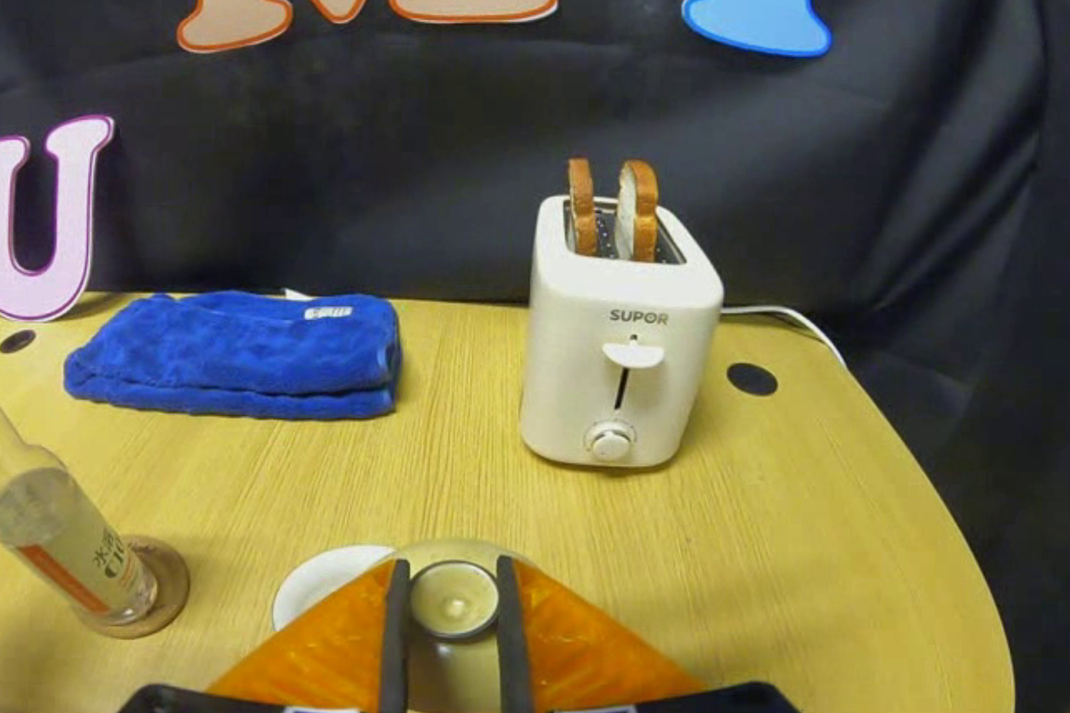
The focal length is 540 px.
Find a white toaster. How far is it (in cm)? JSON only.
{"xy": [622, 314], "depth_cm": 31.2}
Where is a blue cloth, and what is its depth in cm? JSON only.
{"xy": [229, 352], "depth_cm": 49.5}
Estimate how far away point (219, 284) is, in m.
0.66
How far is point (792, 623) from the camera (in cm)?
24.4
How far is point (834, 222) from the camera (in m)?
0.47
